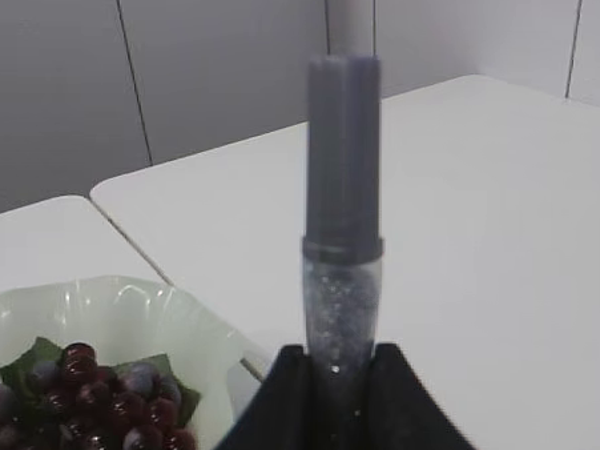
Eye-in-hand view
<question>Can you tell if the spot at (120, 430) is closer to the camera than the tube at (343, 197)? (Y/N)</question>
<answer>N</answer>
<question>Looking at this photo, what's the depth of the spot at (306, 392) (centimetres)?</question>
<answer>10.0 centimetres</answer>
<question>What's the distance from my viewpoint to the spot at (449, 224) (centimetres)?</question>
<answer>59.7 centimetres</answer>
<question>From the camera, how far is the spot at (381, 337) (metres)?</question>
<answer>0.462 metres</answer>
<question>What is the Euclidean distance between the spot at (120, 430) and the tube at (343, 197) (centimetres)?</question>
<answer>27.5 centimetres</answer>
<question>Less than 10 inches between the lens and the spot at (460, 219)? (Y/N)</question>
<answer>N</answer>
